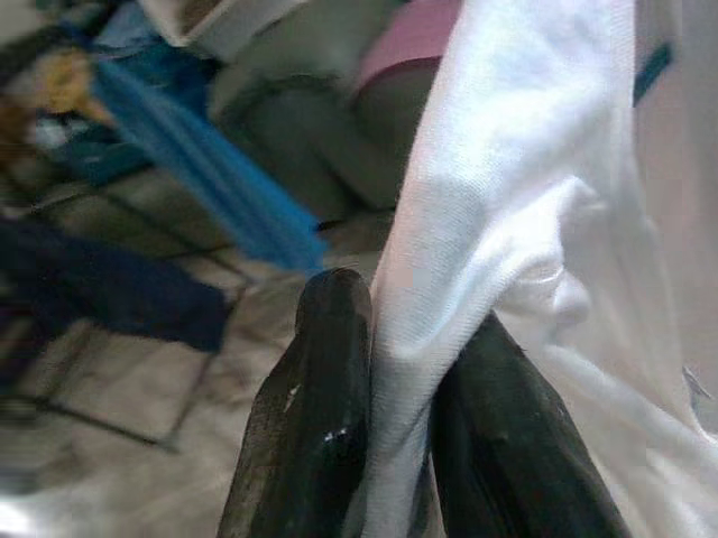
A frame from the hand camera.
Prompt: How distant is pixel <441, 178> from pixel <572, 462>? (in centimeters) Round it. Use a full sentence.
Response: The Euclidean distance from pixel <572, 462> to pixel <441, 178> measures 4 cm.

Prompt: If I'm looking through this camera, how far away is pixel <451, 284>? (in centimeters) Round it. Use a full sentence.
Response: Measured from the camera, pixel <451, 284> is 7 cm away.

Prompt: How far away from the viewer does pixel <370, 446> sit? (in centimeters) Round it. Use a full sentence.
Response: The distance between the lens and pixel <370, 446> is 6 cm.

Prompt: the depth at pixel <578, 451>? (in centimeters) Round it. Use a full sentence.
Response: The photo places pixel <578, 451> at a depth of 6 cm.

